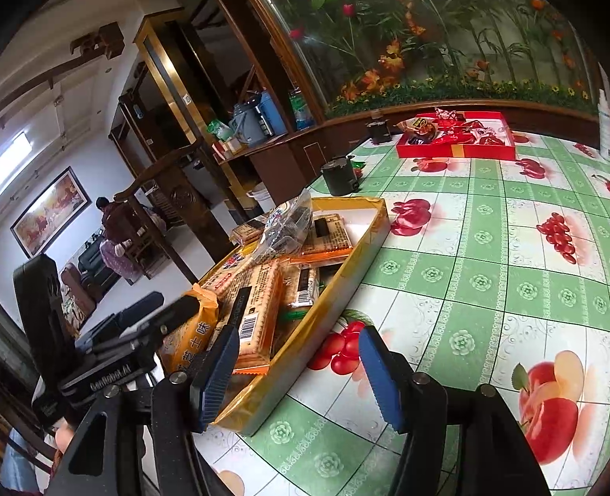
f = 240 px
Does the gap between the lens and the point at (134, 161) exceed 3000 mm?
Yes
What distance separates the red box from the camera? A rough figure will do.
Approx. 381 mm
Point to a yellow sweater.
Can't see any yellow sweater
